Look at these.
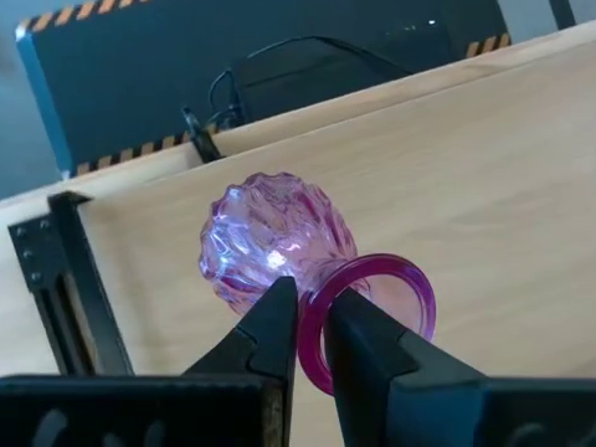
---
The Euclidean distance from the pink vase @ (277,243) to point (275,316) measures 2 inches.
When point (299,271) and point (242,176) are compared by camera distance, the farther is point (242,176).
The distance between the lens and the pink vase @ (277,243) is 5 inches.
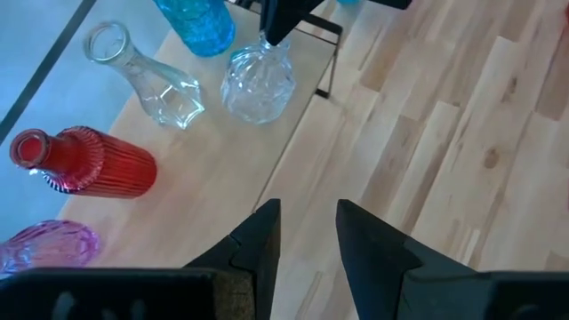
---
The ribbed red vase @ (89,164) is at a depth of 9 inches.
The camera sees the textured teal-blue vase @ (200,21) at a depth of 11 inches.
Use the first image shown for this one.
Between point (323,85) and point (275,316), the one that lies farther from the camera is point (323,85).
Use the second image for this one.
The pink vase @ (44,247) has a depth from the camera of 10 inches.
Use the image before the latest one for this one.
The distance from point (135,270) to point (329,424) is 6 inches.
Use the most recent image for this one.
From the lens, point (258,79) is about 10 inches away.
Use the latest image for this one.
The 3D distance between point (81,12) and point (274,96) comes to 73 inches.
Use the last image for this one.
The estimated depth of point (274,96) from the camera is 10 inches.
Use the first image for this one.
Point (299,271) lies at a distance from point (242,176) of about 5 inches.
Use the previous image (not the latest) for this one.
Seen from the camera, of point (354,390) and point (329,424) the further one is point (329,424).
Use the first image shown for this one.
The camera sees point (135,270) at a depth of 9 inches.
